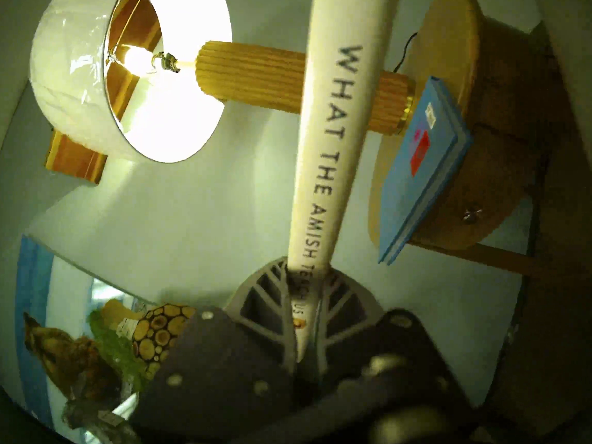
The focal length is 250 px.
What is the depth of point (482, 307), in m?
0.746
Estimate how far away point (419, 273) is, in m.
0.775
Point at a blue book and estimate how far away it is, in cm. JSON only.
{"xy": [437, 142], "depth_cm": 23.6}
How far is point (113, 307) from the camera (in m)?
0.672
